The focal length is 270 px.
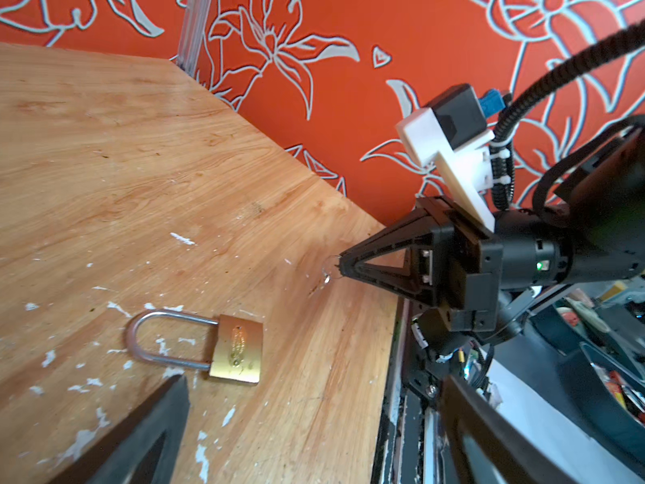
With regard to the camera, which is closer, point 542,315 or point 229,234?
point 229,234

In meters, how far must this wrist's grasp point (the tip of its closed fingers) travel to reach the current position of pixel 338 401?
0.224

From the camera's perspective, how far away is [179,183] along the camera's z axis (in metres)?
0.380

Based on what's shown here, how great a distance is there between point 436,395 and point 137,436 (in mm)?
373

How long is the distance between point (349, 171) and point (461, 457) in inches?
25.58

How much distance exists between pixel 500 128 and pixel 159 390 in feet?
0.718

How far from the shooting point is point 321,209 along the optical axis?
0.537 meters

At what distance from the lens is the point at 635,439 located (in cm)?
49.8

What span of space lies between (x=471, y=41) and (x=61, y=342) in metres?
0.708

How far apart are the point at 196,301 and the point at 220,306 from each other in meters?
0.025

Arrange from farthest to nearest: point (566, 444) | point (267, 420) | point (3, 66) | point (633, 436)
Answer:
point (633, 436) → point (566, 444) → point (3, 66) → point (267, 420)

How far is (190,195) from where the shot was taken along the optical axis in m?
0.375

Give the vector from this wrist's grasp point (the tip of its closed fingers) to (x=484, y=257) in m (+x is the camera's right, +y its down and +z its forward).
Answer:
(0.103, -0.039, 0.075)

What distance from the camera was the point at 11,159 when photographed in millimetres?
272

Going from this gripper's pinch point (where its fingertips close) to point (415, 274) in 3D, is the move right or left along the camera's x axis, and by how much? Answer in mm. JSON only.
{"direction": "right", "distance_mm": 80}

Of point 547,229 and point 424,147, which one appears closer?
point 424,147

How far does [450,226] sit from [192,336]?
0.241m

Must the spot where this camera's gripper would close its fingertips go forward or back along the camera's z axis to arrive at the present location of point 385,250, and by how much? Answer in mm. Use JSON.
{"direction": "forward", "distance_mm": 119}

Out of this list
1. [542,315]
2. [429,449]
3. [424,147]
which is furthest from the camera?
[542,315]

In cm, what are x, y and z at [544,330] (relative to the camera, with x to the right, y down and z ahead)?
(52.8, 19.5, 67.4)

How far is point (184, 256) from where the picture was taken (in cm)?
30.7

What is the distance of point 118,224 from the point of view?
289mm

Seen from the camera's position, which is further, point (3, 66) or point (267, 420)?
point (3, 66)

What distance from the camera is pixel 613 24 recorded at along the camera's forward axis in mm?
441

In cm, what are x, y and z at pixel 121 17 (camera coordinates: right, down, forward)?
(-40.7, -42.3, 51.8)

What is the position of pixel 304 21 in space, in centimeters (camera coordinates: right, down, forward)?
(-4.2, -45.6, 58.5)

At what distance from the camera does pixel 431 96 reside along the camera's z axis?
565 mm
